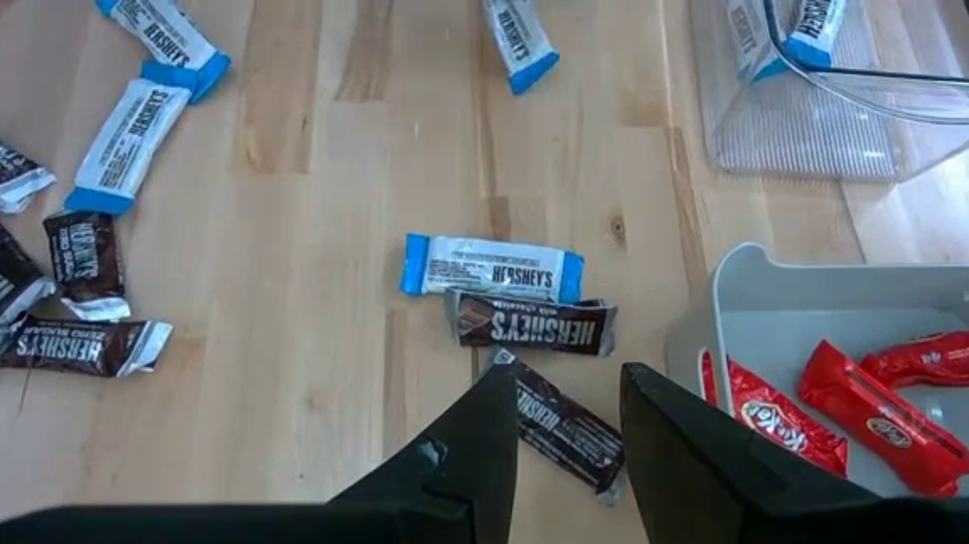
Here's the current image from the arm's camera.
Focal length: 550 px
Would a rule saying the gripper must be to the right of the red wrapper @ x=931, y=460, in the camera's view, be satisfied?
no
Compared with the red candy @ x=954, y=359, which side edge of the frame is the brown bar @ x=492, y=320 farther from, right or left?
right
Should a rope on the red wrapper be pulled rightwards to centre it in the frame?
no
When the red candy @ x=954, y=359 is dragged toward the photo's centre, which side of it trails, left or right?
right
